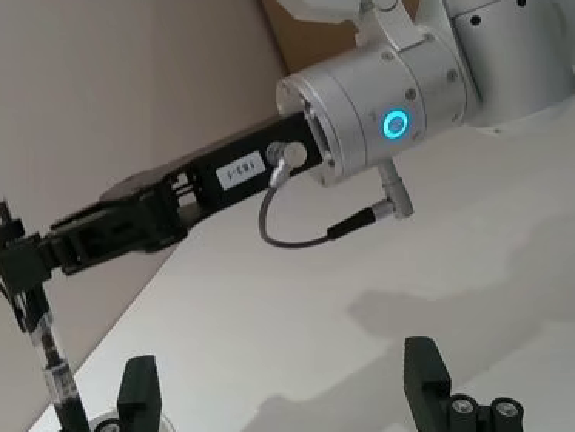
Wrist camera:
How far into the scene is point [527, 276], counting from the camera? Answer: 18.2 inches
How far into the scene is point [104, 151], counting from the camera? Answer: 24.2 inches
How far into the scene is point [349, 346], counting from the camera? Answer: 18.5 inches
How far into the scene is point [330, 118], counting from the camera? Answer: 10.4 inches
How far into the scene is point [464, 213], counting from the camera? Answer: 22.1 inches
How far into the scene is point [537, 264], counting from the camera? Answer: 18.5 inches
What's the spatial distance between point [349, 346] and point [537, 264]? Answer: 6.1 inches
What is the Euclidean distance between point [330, 118] and point [136, 87]? Answer: 17.7 inches
